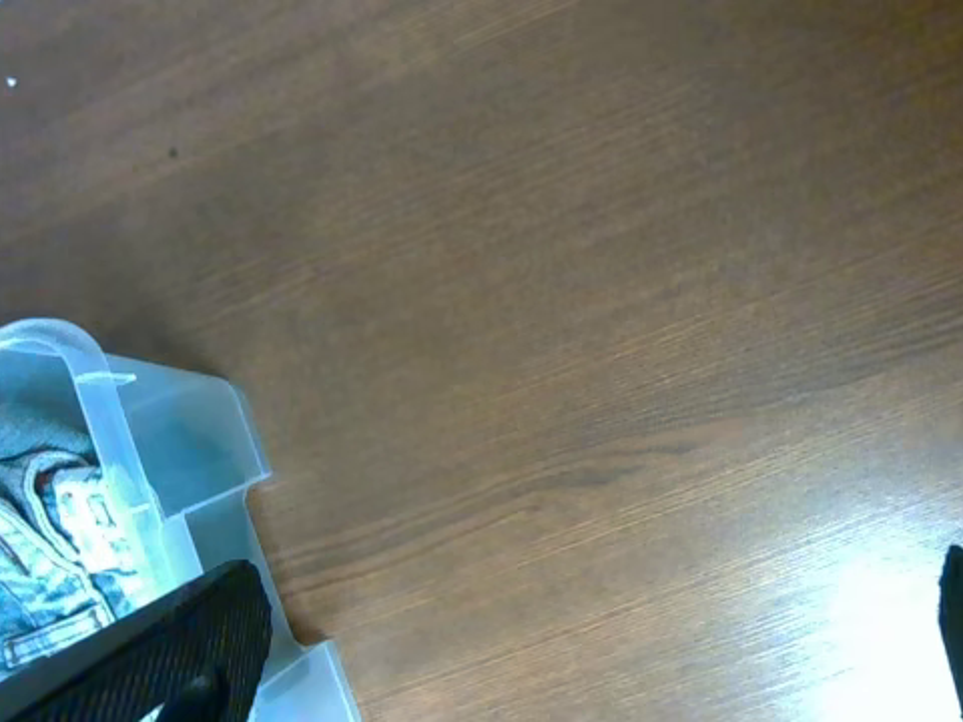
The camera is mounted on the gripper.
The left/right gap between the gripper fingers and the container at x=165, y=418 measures 0.190 m to the left.
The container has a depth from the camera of 0.297 m.
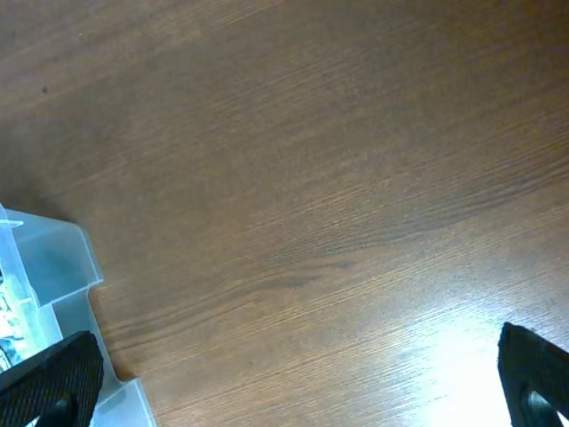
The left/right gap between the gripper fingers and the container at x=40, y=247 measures 0.190 m to the left.
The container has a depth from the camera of 0.297 m.
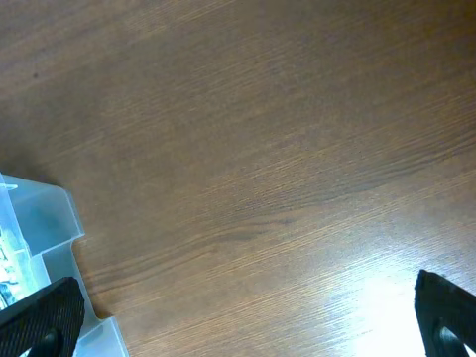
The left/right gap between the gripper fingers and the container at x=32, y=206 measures 0.190 m to the left.
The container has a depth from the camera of 0.297 m.
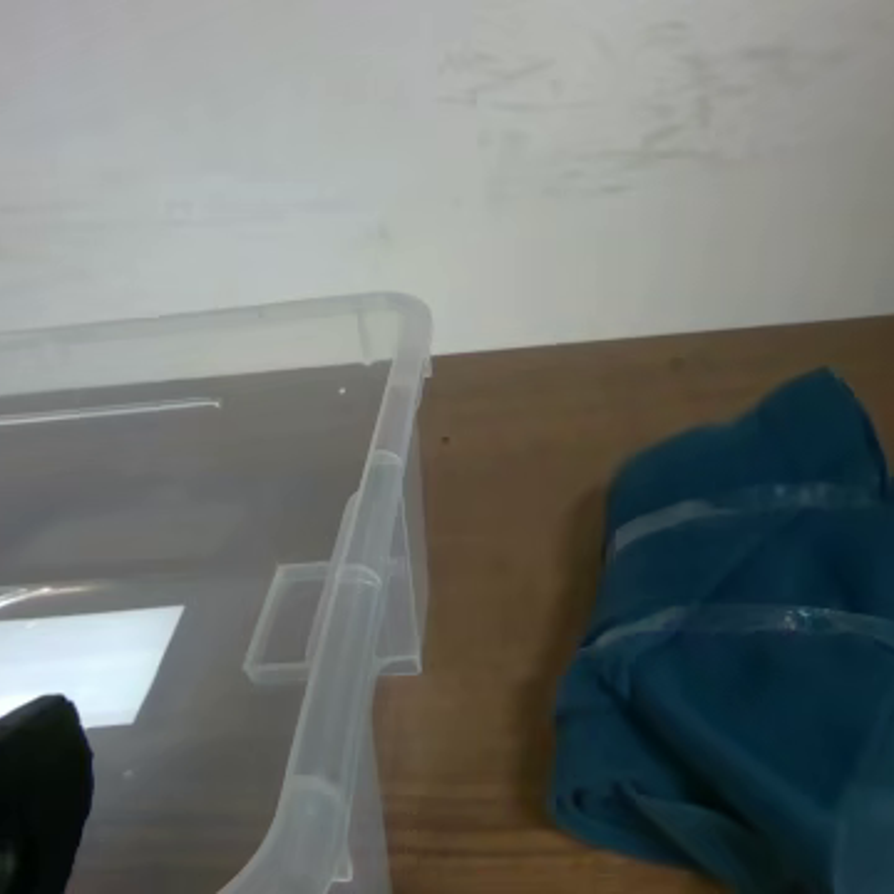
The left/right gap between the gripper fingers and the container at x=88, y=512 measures 0.187 m to the left.
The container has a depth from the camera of 0.390 m.
